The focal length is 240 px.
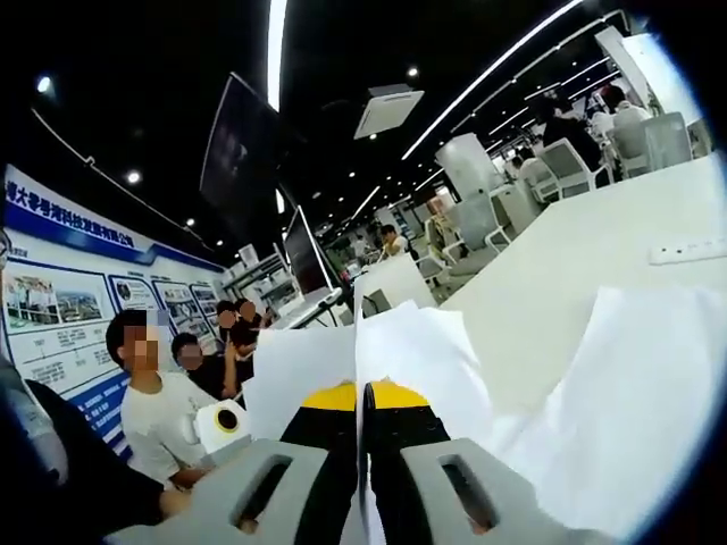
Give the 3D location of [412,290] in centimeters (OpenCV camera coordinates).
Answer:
(42.2, 12.5, 204.0)

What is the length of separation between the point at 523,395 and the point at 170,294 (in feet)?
10.421

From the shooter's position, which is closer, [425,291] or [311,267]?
[311,267]

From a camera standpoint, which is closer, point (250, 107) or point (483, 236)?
point (250, 107)

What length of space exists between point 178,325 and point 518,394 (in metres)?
2.914

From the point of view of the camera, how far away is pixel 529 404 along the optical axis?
0.163m

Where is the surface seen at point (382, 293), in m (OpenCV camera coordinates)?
(0.149, 0.146, 1.951)

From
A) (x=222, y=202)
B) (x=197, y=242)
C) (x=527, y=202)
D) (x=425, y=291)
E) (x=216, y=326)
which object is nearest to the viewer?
(x=222, y=202)

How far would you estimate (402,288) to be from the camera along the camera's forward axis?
2.012 m

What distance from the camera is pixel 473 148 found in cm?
513.7

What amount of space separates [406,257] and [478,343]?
1756mm

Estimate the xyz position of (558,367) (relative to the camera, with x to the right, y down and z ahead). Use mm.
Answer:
(204, 96, 175)

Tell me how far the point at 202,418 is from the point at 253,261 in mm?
4721

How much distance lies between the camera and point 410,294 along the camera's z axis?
2.032m

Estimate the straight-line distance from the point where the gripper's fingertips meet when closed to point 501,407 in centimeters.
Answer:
16.1

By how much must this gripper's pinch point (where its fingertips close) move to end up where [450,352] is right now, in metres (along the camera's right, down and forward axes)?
(0.052, 0.001, 0.033)

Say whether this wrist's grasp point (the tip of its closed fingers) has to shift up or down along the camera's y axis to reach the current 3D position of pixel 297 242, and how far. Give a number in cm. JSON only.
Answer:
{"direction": "up", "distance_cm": 16.1}

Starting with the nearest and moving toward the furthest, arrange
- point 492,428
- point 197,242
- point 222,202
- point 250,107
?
point 492,428 < point 250,107 < point 222,202 < point 197,242

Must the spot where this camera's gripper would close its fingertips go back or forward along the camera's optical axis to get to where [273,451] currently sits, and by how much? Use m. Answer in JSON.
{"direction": "back", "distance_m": 0.065}

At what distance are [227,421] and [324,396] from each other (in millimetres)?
178

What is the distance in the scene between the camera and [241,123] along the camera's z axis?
52.2cm

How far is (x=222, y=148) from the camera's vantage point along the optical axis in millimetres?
619

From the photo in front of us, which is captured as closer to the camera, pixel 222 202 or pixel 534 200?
pixel 222 202

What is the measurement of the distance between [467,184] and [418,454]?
6.279 meters

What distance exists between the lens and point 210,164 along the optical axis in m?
0.695

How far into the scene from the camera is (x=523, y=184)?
8.393ft

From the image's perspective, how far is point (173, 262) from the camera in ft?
8.551
